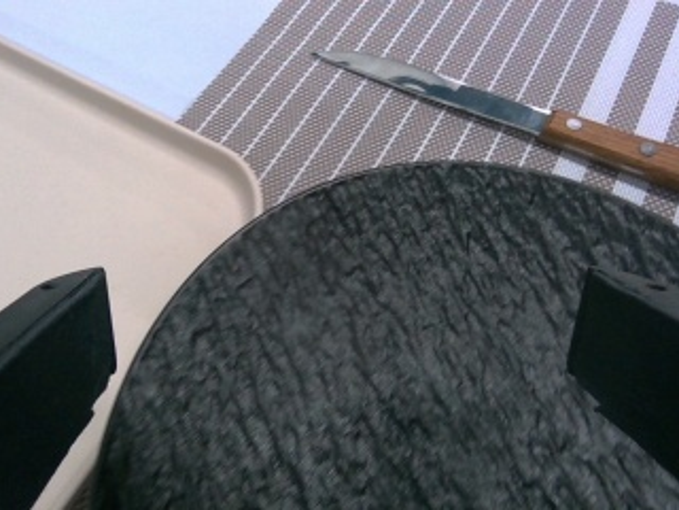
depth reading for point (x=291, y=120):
20 cm.
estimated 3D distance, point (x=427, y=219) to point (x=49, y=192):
15 cm.
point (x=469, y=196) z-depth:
16 cm.
